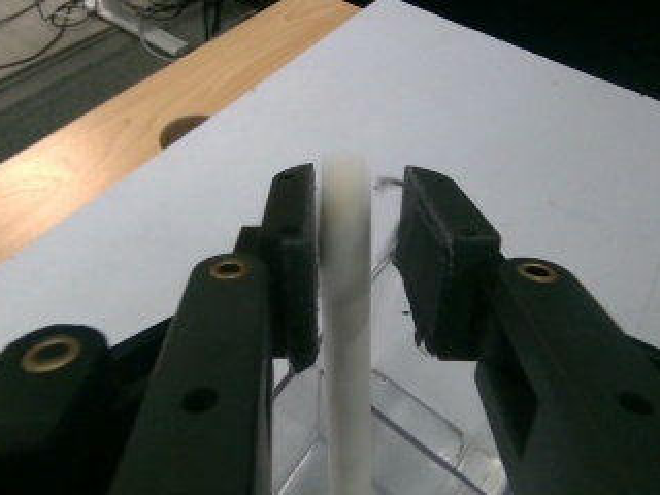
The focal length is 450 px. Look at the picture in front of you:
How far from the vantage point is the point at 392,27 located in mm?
411

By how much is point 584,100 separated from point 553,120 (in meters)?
0.04

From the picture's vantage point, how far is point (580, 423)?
5.0cm

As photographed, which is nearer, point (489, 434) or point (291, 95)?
point (489, 434)

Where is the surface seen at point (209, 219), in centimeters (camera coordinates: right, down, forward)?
(-7.3, -1.7, 27.0)

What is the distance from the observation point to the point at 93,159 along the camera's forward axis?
318mm

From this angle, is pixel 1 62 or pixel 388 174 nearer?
pixel 388 174

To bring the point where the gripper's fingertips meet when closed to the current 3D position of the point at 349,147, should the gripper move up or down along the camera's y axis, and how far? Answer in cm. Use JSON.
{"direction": "up", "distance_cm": 6.5}

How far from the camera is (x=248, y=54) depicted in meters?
0.41

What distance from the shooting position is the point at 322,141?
315 mm

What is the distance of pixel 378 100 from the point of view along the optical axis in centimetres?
34.7

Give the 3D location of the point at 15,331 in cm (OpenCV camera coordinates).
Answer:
(-15.8, 4.2, 22.3)

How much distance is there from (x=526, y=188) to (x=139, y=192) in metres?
0.25

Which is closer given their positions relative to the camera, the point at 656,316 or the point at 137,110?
the point at 656,316

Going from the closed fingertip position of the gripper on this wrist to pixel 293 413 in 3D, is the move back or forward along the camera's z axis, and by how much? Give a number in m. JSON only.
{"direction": "forward", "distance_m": 0.096}

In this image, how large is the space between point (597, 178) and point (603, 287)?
0.301 ft

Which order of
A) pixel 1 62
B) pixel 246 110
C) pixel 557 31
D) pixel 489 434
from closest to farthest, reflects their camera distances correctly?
pixel 489 434 < pixel 246 110 < pixel 557 31 < pixel 1 62

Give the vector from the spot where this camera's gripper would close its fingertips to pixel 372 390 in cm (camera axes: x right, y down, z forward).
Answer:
(1.6, 7.3, 10.6)

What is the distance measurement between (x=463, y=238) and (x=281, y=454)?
0.15 meters

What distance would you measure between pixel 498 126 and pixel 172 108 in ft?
0.83

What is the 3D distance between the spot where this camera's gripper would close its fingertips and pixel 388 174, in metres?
0.20

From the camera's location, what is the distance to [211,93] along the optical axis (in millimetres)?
370

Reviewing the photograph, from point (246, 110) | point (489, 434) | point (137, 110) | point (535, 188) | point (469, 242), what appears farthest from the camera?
point (137, 110)

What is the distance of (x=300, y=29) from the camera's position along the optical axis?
0.44 metres

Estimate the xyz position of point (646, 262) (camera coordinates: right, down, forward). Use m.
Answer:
(0.188, 0.009, 0.265)

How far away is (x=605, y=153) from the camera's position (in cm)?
32.1

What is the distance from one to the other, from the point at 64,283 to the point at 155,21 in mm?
1611
